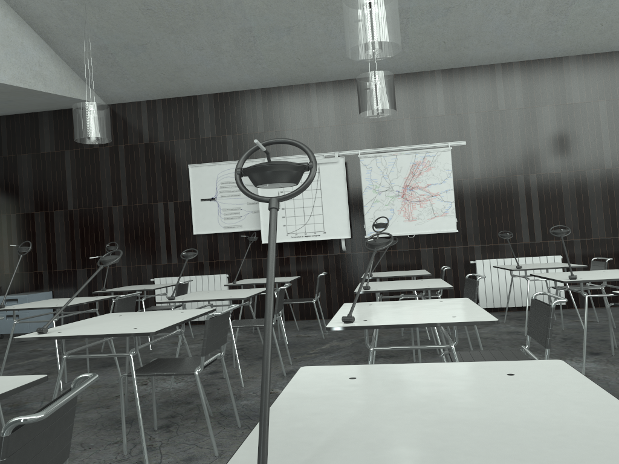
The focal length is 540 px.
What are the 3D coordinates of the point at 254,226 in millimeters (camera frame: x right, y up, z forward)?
(-763, 71, 7390)

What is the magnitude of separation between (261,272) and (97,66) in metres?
3.46

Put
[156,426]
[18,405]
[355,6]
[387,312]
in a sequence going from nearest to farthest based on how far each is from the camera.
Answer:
[387,312] → [156,426] → [355,6] → [18,405]

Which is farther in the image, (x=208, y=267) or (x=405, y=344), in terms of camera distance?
(x=208, y=267)

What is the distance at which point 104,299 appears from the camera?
4.73m

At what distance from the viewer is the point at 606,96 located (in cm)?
686

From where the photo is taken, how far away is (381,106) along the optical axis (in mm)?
5032

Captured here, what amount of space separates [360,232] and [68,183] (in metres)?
4.32

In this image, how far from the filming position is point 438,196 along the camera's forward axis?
22.9 feet

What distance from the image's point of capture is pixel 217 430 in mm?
3022

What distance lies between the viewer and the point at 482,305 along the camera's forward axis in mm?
6906

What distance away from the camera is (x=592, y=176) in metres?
6.83

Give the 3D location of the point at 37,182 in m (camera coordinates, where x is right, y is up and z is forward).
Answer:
(-4.01, 0.73, 7.92)

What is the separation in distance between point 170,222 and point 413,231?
133 inches

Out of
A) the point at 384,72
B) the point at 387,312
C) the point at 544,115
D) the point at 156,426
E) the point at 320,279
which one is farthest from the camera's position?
the point at 544,115

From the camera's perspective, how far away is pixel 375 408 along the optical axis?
1102 millimetres

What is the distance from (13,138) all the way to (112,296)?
4.49 meters

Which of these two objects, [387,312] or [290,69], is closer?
[387,312]

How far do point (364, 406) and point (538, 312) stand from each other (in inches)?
67.6

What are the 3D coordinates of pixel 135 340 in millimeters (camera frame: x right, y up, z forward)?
(-835, -519, 2566)

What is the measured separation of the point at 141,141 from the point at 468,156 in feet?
15.0

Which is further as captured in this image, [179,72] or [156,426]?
[179,72]

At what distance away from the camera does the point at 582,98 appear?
6.90m
